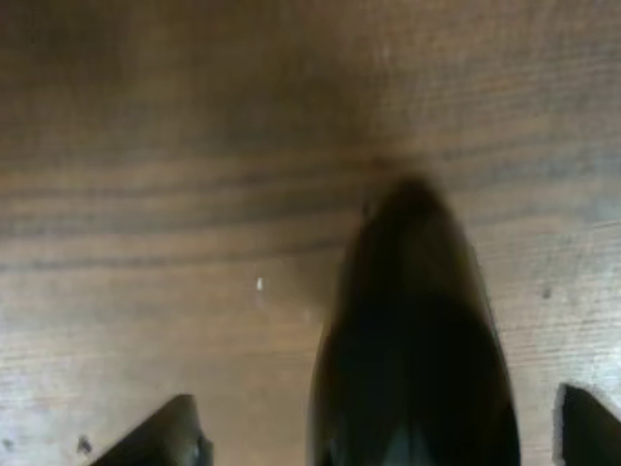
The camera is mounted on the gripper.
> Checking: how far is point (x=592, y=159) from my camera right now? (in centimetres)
about 13.6 centimetres
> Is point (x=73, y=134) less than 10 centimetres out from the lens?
no
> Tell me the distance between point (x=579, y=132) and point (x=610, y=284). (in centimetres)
about 4.1 centimetres
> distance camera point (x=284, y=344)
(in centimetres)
about 16.7 centimetres
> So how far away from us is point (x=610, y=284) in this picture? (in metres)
about 0.146 metres
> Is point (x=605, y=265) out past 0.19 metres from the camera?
no
